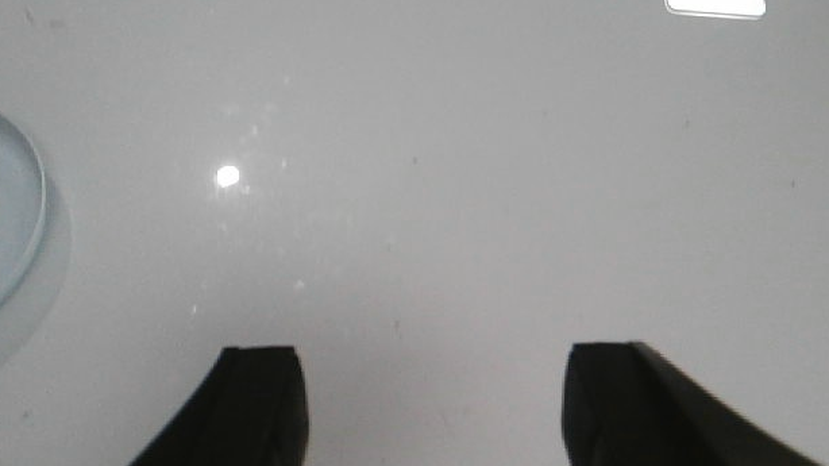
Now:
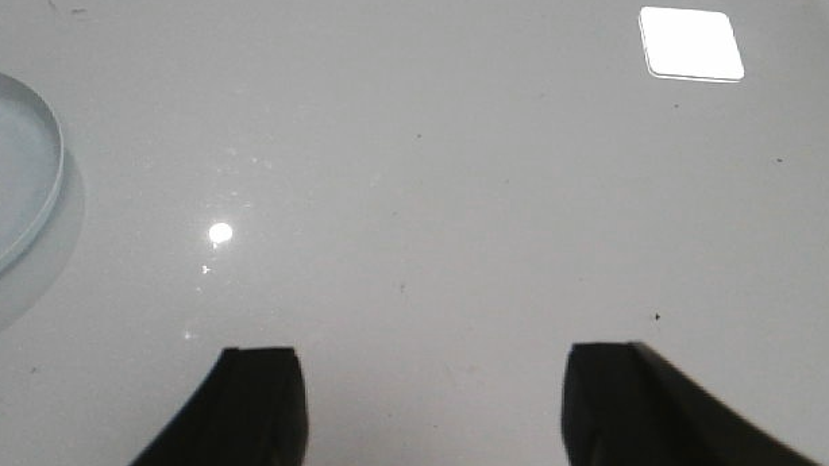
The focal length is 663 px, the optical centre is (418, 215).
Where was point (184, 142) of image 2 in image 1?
[170, 169]
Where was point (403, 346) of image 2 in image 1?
[396, 395]
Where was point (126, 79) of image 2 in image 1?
[109, 97]
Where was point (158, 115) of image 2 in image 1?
[143, 138]
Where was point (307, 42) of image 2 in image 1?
[298, 51]
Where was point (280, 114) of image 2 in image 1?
[270, 135]
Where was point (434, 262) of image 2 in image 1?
[429, 303]
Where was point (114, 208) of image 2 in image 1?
[99, 245]
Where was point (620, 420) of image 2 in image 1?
on the gripper
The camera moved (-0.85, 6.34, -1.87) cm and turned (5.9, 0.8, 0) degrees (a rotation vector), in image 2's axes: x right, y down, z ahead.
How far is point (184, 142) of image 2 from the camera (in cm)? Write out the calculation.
Same point in image 1: (170, 169)
Lens distortion: small
With the camera's turn undone = (170, 169) rotated by (-5.9, -0.8, 0) degrees = (160, 237)
Shift in y = 237 - 142 = 95 px
Pixels from centre = 237 - 215 = 22 px
Depth = (focal length * move down - pixels from centre * move ahead) / shift = (663 * 6.34 - 22 * (-1.87)) / 95 = (4203.42 - (-41.14)) / 95 = 4244.56 / 95 = 44.7 cm
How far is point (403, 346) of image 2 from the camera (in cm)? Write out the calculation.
Same point in image 1: (396, 395)
Lens distortion: small
With the camera's turn undone = (396, 395) rotated by (-5.9, -0.8, 0) degrees = (386, 471)
Shift in y = 471 - 346 = 125 px
Pixels from centre = 471 - 215 = 256 px
Depth = (focal length * move down - pixels from centre * move ahead) / shift = (663 * 6.34 - 256 * (-1.87)) / 125 = (4203.42 - (-478.72)) / 125 = 4682.14 / 125 = 37.5 cm
